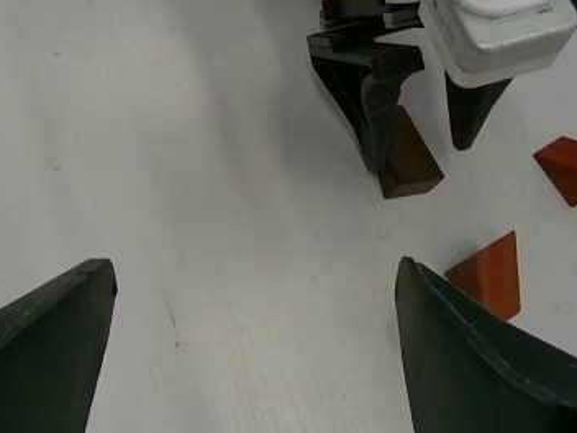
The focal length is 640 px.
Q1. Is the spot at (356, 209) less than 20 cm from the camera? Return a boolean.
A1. False

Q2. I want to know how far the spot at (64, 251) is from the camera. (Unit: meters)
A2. 0.341

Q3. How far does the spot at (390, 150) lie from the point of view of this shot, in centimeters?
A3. 37.9

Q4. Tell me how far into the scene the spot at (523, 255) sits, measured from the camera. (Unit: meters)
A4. 0.393

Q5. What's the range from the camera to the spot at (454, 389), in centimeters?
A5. 10.3

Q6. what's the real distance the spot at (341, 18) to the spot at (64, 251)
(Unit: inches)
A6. 7.5

